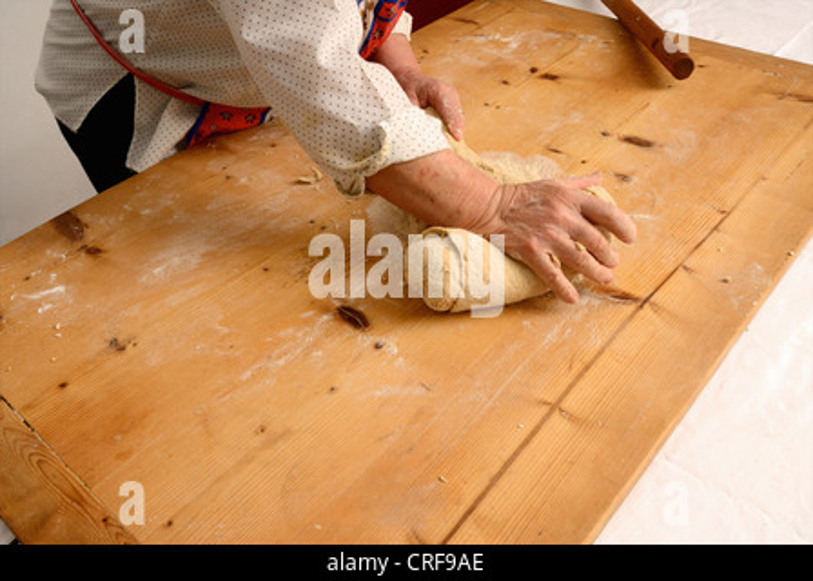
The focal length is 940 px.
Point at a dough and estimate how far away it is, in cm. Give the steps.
Pixel: (476, 256)
Endpoints: (440, 311), (541, 157)
Apparent span = √((541 − 440)² + (311 − 157)²) = 184 px
Physical span ≈ 22.0 cm
Distance from the camera = focal length × physical span / apparent span = 940 × 22.0 / 184 = 112.4 cm
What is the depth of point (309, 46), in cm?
102.2
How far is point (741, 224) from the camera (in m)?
1.255
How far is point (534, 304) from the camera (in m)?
1.169
